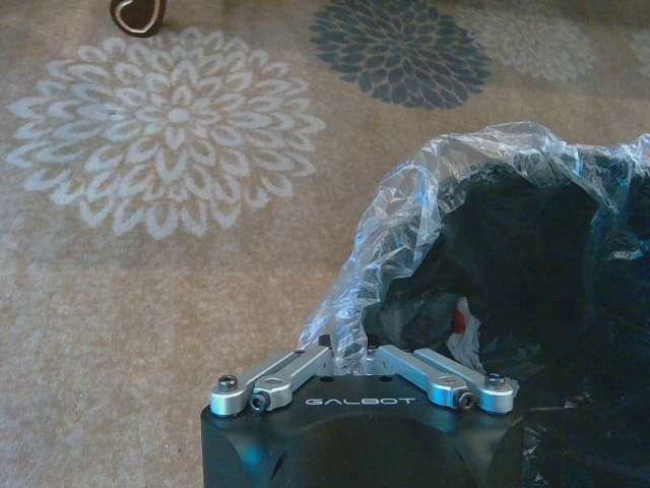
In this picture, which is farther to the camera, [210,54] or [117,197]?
[210,54]

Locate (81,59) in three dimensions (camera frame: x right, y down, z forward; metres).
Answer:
(-0.400, -0.311, 0.647)

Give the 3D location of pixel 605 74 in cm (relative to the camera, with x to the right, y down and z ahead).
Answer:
(63.0, -39.4, 89.5)

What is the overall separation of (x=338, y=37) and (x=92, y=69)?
1.477ft

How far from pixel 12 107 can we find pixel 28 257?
261mm

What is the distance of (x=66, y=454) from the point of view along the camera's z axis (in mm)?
386

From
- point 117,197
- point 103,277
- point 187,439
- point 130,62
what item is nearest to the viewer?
point 187,439

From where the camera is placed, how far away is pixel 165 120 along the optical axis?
0.614 m

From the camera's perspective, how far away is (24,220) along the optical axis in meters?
0.496

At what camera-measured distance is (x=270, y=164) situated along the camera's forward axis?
0.606m

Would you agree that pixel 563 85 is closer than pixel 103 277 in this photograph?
No

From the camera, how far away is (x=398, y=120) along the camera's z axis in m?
0.702

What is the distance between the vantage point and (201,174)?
0.576 metres

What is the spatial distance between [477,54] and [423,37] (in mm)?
123

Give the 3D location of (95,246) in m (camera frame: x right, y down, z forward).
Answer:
(-0.287, -0.004, 0.495)

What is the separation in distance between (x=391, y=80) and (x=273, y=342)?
0.545 m

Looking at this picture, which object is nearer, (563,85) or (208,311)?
(208,311)

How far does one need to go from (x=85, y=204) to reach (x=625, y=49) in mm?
1208

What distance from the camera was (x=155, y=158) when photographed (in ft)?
1.892

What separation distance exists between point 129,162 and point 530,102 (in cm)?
74.6

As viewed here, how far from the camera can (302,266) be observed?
0.530 m

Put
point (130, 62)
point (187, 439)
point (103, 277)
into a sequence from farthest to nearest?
point (130, 62)
point (103, 277)
point (187, 439)

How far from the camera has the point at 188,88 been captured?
65.5 centimetres
